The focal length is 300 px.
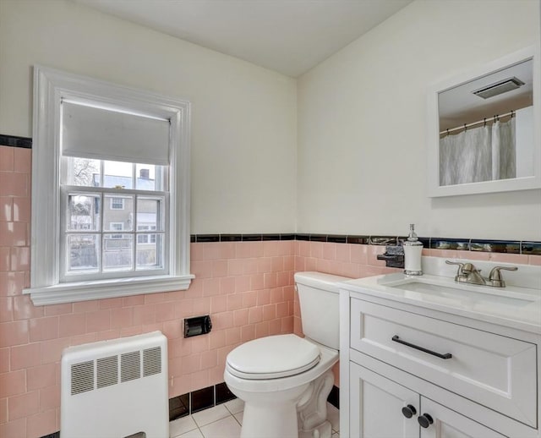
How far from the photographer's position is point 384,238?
66.5 inches

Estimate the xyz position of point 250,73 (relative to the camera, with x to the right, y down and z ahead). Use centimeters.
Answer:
(-14, -106, 218)

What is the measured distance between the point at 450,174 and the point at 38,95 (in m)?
2.02

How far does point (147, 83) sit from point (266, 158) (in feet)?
2.99

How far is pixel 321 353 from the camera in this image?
5.51ft

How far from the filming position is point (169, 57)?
72.9 inches

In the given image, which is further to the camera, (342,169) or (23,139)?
(342,169)

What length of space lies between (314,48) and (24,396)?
2534 mm

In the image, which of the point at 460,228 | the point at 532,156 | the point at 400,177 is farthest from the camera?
the point at 400,177

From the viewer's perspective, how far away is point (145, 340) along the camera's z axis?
164 centimetres

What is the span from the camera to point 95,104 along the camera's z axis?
1.66 metres

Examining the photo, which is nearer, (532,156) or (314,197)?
(532,156)

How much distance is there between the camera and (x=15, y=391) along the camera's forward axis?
1424 millimetres

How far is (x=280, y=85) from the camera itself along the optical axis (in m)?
2.32

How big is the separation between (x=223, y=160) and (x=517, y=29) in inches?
62.8

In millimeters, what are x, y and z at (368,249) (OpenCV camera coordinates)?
(581, 177, 1771)

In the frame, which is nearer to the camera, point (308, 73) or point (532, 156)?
point (532, 156)

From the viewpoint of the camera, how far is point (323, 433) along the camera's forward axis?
1707mm

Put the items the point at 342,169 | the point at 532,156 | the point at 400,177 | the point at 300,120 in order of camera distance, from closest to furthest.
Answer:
the point at 532,156 → the point at 400,177 → the point at 342,169 → the point at 300,120

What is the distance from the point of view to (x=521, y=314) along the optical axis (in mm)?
838

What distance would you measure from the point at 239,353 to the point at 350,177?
124 centimetres

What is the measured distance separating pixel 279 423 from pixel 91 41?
223 centimetres

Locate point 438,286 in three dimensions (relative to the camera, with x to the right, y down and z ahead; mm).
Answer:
(734, 294, 1313)
